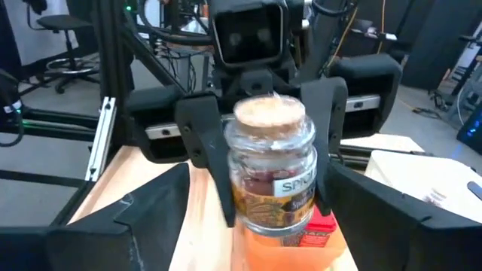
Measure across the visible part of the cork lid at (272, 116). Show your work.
Physical size ≈ 2.8 cm
Endpoints: (237, 121), (305, 113)
Size in pixels = sqrt((305 - 237)^2 + (121 - 113)^2) = 68 px
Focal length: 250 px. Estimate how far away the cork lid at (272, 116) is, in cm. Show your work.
Distance from the camera = focal length * physical size / size in pixels = 250 * 2.8 / 68 = 10.3 cm
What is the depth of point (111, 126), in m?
0.448
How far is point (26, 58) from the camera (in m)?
2.370
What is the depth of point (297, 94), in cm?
16.3
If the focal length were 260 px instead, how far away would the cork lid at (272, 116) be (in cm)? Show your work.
Distance from the camera = focal length * physical size / size in pixels = 260 * 2.8 / 68 = 10.7 cm
